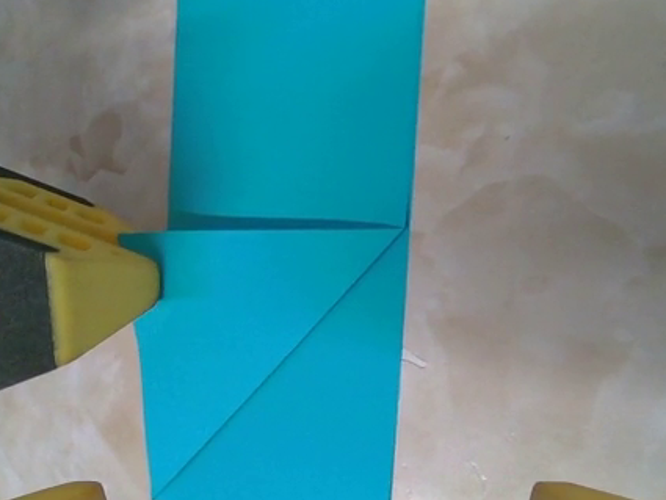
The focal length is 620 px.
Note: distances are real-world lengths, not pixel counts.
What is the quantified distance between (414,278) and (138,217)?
4.79 inches

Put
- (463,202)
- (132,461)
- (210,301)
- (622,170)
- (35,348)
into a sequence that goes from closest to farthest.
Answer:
(622,170) → (463,202) → (35,348) → (210,301) → (132,461)

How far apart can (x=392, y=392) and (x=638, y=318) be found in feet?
0.204

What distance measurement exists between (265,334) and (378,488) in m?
0.056

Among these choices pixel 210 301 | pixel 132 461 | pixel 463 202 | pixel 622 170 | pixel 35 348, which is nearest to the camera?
pixel 622 170

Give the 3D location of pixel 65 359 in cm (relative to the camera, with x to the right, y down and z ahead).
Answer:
(-7.8, 3.2, 17.5)

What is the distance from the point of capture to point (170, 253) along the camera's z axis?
0.662 feet

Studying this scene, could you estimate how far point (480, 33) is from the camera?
150 millimetres

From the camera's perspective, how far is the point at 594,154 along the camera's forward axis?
0.435 feet

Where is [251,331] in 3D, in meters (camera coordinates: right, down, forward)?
(-0.025, 0.025, 0.190)

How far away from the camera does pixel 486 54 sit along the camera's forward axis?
0.489 feet

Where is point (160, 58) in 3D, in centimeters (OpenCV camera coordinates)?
(-6.3, -7.0, 22.8)

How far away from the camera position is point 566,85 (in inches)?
5.40

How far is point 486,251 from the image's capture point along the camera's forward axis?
0.480ft

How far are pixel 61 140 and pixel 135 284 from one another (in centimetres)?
11.5

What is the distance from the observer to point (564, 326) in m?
0.134

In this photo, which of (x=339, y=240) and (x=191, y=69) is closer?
(x=339, y=240)

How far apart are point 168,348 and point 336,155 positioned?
9.3 centimetres

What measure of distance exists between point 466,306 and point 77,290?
107mm

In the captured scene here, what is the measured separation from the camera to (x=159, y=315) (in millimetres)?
213

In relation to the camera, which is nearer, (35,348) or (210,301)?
(35,348)

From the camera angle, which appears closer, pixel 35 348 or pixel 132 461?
pixel 35 348

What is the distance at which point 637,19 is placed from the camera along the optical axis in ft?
0.424
